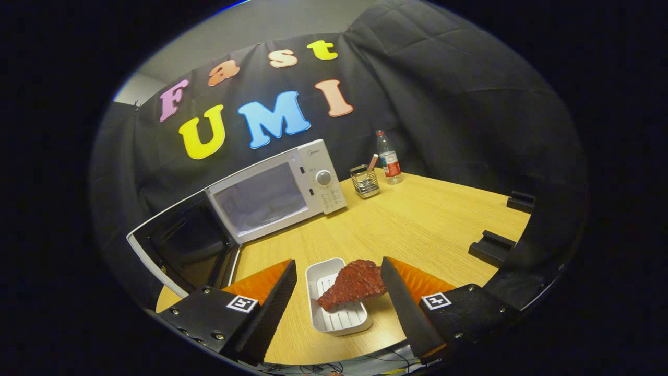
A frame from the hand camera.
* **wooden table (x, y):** (417, 219)
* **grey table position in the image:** no grey table visible
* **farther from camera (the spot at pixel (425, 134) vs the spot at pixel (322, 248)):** spot at pixel (425, 134)
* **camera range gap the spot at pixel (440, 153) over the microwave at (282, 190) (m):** 0.115
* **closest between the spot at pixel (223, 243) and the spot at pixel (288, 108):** spot at pixel (223, 243)
